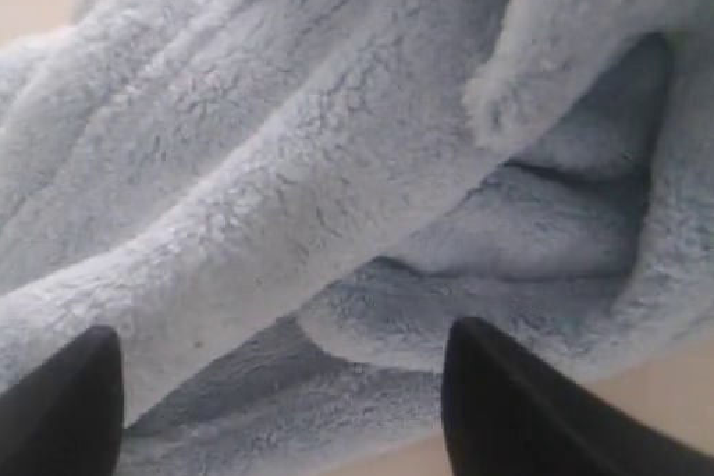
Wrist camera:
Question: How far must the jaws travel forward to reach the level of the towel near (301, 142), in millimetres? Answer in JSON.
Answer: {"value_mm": 22}

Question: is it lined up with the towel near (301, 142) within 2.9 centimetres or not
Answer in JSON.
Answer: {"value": false}

